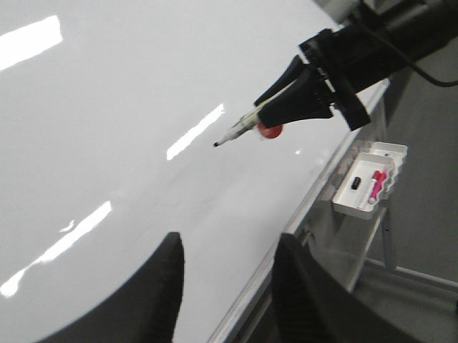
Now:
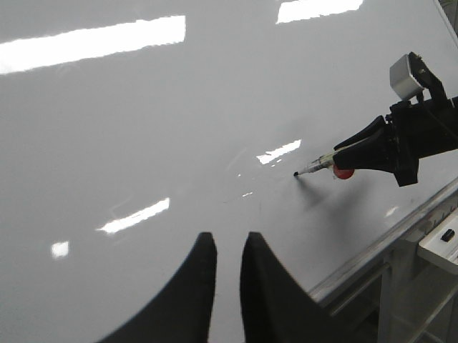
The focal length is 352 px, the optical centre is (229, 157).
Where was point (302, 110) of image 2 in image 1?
[183, 123]
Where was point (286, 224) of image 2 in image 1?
[196, 248]
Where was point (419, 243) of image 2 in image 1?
[333, 200]
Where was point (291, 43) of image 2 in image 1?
[152, 55]
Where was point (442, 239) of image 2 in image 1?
[352, 188]
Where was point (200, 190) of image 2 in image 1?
[90, 254]
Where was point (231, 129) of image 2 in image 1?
[109, 173]
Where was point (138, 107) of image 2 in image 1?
out of view
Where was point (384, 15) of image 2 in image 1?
out of view
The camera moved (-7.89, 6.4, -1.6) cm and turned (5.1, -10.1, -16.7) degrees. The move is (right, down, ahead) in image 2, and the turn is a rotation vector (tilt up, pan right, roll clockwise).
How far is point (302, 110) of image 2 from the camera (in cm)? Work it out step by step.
Match in image 1: (183, 123)
Lens distortion: small
Without the rotation = (183, 123) rotated by (-5.1, 10.1, 16.7) degrees = (252, 151)
Parallax in x = 252 - 302 = -50 px
Pixels from centre = 252 - 229 = 23 px
Depth = (focal length · move right - pixels from centre · move ahead) / parallax = (352 · (-7.89) - 23 · (-1.6)) / (-50) = (-2777.28 - (-36.8)) / (-50) = -2740.48 / (-50) = 54.8 cm
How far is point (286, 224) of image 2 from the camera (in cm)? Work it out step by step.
Match in image 1: (196, 248)
Lens distortion: small
Without the rotation = (196, 248) rotated by (-5.1, 10.1, 16.7) degrees = (227, 276)
Parallax in x = 227 - 286 = -59 px
Pixels from centre = 227 - 229 = -2 px
Depth = (focal length · move right - pixels from centre · move ahead) / parallax = (352 · (-7.89) - (-2) · (-1.6)) / (-59) = (-2777.28 - 3.2) / (-59) = -2780.48 / (-59) = 47.1 cm
